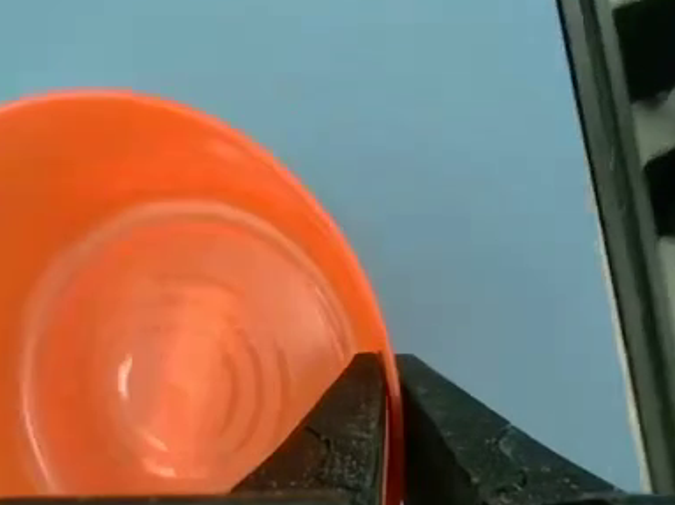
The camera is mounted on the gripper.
[request] Measure the spot at pixel (548, 396) to the red bowl at (92, 340), straight line.
A. 32.7 cm B. 15.5 cm C. 47.6 cm D. 22.5 cm
[reply] B
[request] What depth would a depth sensor at the camera report for the red bowl at (92, 340)?
A. 13.8 cm B. 7.3 cm
[reply] A
[request] Tell which is farther away: the spot at pixel (198, 284) or the spot at pixel (110, 0).
A. the spot at pixel (198, 284) B. the spot at pixel (110, 0)
[reply] B
